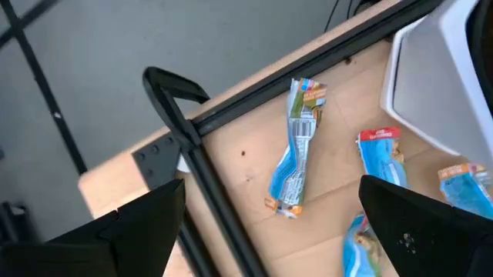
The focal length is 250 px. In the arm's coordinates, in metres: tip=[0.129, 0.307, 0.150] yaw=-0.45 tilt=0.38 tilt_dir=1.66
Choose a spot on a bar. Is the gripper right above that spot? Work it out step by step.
Bar: pixel (296, 146)
Where the gripper would land: (288, 157)
Offset right in the picture ≈ 0.009 m
Offset up in the picture ≈ 0.011 m
Picture right, in the arm's axes = (cos(yaw), sin(yaw)) = (cos(-0.45), sin(-0.45)) = (0.900, -0.435)
Picture up, in the arm's axes = (-sin(yaw), cos(yaw)) = (0.435, 0.900)
Move = offset right × picture right + offset up × picture up = 0.009 × (0.900, -0.435) + 0.011 × (0.435, 0.900) = (0.013, 0.006) m
Target = tip + move = (0.129, 0.307) + (0.013, 0.006) = (0.142, 0.313) m
Length of the move = √(0.013² + 0.006²) = 0.014 m
Lined up (within 0.02 m)? 0.014 < 0.02, so yes
